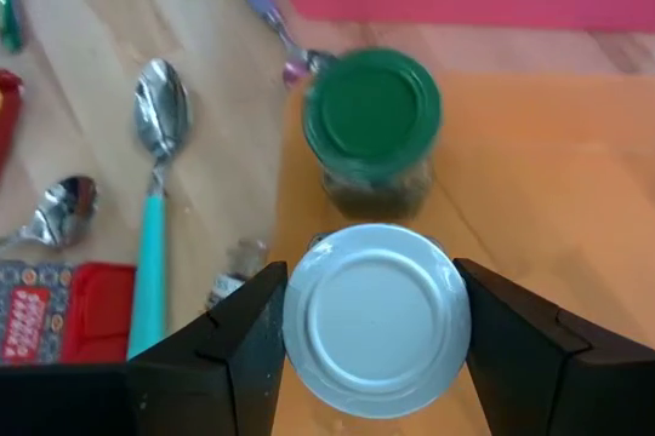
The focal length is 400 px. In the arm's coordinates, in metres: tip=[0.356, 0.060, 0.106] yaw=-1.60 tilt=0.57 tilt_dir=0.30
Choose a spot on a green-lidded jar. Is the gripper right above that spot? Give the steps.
Green-lidded jar: pixel (372, 121)
Spot straight below the gripper: (379, 282)
Gap right in the picture ≈ -0.001 m
Gap up in the picture ≈ 0.049 m
Picture right, in the arm's axes = (cos(yaw), sin(yaw)) = (cos(-1.60), sin(-1.60)) = (-0.029, -1.000)
Picture up, in the arm's axes = (-sin(yaw), cos(yaw)) = (1.000, -0.029)
Move = gap right × picture right + gap up × picture up = -0.001 × (-0.029, -1.000) + 0.049 × (1.000, -0.029) = (0.049, 0.000) m
Goal = tip + move = (0.356, 0.060) + (0.049, 0.000) = (0.405, 0.060) m
Distance to move = √(0.049² + 0.000²) = 0.049 m
Lined up (within 0.02 m)? 0.049 ≥ 0.02, so no
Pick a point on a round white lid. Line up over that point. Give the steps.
Round white lid: pixel (376, 317)
Spot straight below the gripper: (379, 282)
Gap right in the picture ≈ 0.001 m
Gap up in the picture ≈ -0.008 m
Picture right, in the arm's axes = (cos(yaw), sin(yaw)) = (cos(-1.60), sin(-1.60)) = (-0.029, -1.000)
Picture up, in the arm's axes = (-sin(yaw), cos(yaw)) = (1.000, -0.029)
Move = gap right × picture right + gap up × picture up = 0.001 × (-0.029, -1.000) + (-0.008) × (1.000, -0.029) = (-0.008, -0.001) m
Goal = tip + move = (0.356, 0.060) + (-0.008, -0.001) = (0.348, 0.059) m
Distance to move = √((-0.008)² + (-0.001)²) = 0.008 m
Lined up to begin with (within 0.02 m)? 0.008 < 0.02, so yes
